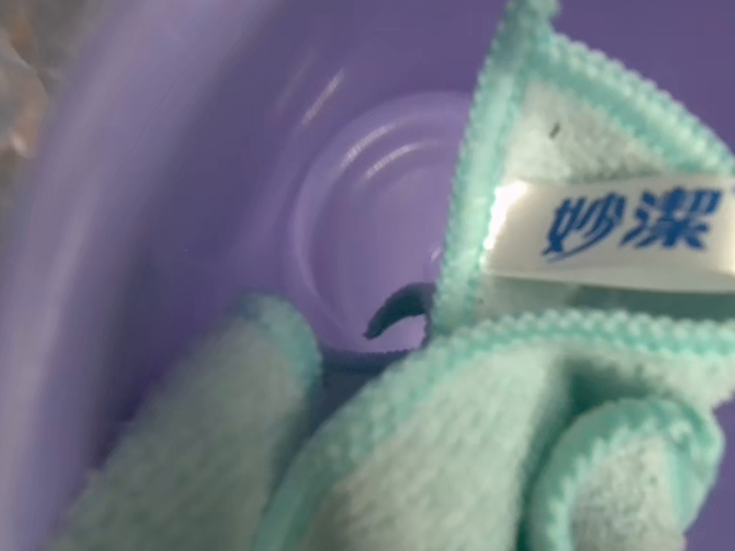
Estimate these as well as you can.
<question>Checking: how far is pixel (590, 225) from my camera right now? Round it. Answer in a sentence.</question>
<answer>Pixel (590, 225) lies at roughly 6 centimetres from the camera.</answer>
<question>What distance is pixel (607, 136) from the camera at? Round it. Answer in a sentence.</question>
<answer>From the viewpoint of this photo, pixel (607, 136) is 6 centimetres away.</answer>
<question>Which one's nearer, pixel (23, 91) or pixel (462, 219)? Answer in a sentence.</question>
<answer>Of pixel (23, 91) and pixel (462, 219), nearest the camera position is pixel (462, 219).</answer>
<question>From this vantage point, how far off is pixel (40, 48)? Round it. Answer in a sentence.</question>
<answer>Measured from the camera, pixel (40, 48) is 17 centimetres away.</answer>
<question>Say the depth of pixel (18, 15). Round it. Answer in a sentence.</question>
<answer>Pixel (18, 15) is at a depth of 17 centimetres.</answer>
<question>Is pixel (478, 268) less than 10 centimetres from the camera? True or false?</question>
<answer>True.</answer>
